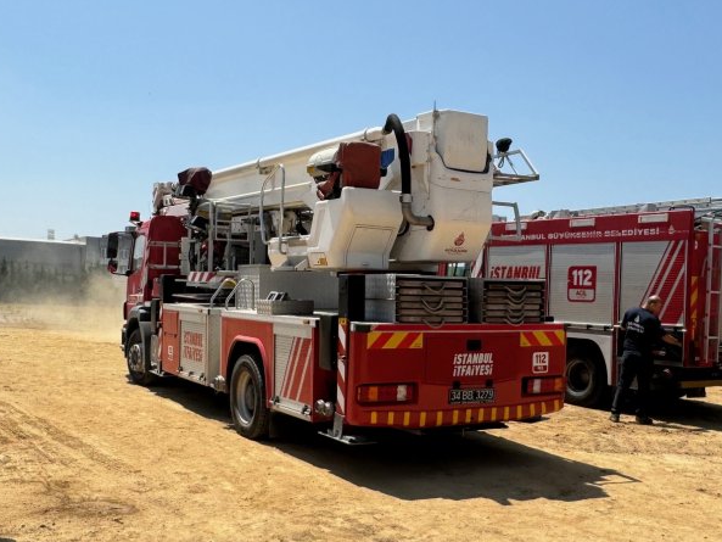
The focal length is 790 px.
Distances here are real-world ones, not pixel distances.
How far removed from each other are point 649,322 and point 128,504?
707 cm

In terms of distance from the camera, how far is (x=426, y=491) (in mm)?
6641

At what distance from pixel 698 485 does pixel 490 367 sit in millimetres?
2143

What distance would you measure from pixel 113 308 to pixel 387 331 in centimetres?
2707

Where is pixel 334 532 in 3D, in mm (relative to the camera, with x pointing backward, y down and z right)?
(-5468, 1823, -183)

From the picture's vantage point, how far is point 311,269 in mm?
8479

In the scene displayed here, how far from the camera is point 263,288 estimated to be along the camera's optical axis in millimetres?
9303

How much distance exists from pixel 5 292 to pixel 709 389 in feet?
99.0

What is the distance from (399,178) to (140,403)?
5198 millimetres

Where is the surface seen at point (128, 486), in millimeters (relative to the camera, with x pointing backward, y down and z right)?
(-6557, 1778, -1912)

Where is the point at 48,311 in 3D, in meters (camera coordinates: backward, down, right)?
(-32.56, 1.64, -12.70)

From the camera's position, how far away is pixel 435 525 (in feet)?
18.6

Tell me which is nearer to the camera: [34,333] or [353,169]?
[353,169]

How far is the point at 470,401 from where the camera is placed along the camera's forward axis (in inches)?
285

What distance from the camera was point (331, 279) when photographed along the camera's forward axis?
845cm

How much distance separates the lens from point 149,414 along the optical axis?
9938mm

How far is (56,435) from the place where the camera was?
8.47 meters

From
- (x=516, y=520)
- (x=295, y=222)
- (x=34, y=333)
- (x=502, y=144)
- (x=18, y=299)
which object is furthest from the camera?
(x=18, y=299)

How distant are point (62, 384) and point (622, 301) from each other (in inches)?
339

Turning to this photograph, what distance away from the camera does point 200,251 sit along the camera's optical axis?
12058mm

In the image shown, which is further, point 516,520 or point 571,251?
point 571,251

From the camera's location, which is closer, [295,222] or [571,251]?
[295,222]

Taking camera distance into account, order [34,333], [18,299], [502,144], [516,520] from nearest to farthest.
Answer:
[516,520] < [502,144] < [34,333] < [18,299]
